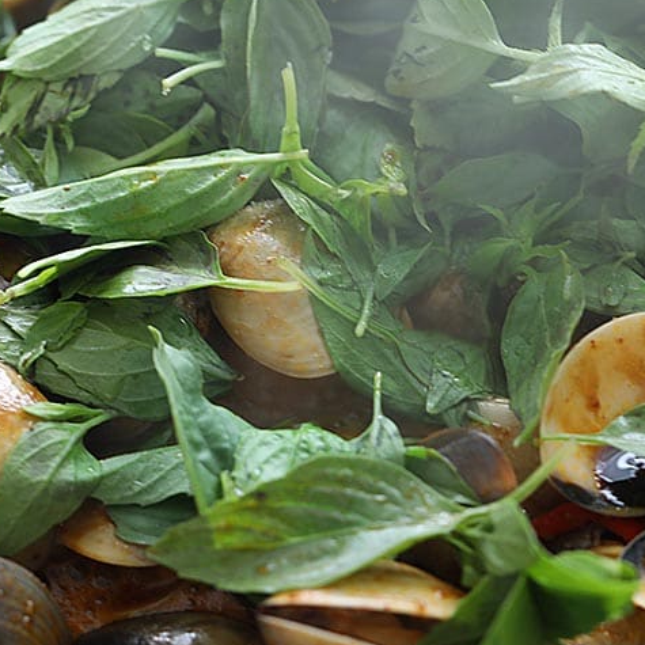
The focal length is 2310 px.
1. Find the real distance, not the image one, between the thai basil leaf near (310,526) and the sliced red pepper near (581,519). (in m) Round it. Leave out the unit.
0.07
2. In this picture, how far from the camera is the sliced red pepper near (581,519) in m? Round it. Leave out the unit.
0.48
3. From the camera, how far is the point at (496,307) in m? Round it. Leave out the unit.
0.50
